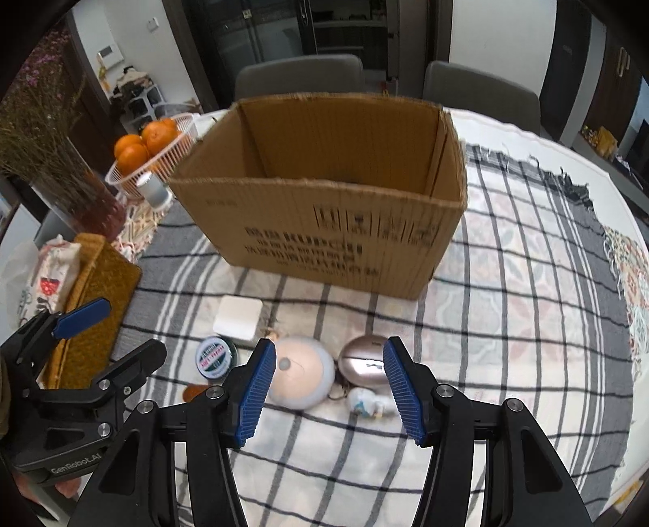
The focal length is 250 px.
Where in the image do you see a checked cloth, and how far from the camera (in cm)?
(507, 324), 22.8 cm

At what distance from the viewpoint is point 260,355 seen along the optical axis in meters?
0.102

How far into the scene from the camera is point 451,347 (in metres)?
0.228

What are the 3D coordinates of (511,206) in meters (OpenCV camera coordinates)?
(0.287, -0.115, 0.303)

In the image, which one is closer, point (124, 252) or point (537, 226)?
point (537, 226)

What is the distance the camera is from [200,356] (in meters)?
0.233

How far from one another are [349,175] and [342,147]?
0.045 m

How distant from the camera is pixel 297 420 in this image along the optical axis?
21.3 cm

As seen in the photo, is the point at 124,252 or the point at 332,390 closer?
the point at 332,390

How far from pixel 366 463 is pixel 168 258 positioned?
0.371 meters

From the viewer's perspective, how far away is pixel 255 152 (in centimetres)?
28.8

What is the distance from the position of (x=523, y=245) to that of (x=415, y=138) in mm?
213

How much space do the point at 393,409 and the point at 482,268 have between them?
194 mm

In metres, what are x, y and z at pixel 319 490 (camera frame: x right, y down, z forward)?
(-0.009, 0.204, 0.177)

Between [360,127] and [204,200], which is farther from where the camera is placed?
[360,127]

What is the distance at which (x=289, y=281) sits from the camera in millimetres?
283

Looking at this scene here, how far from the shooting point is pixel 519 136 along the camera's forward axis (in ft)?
1.327

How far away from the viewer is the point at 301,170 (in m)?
0.309
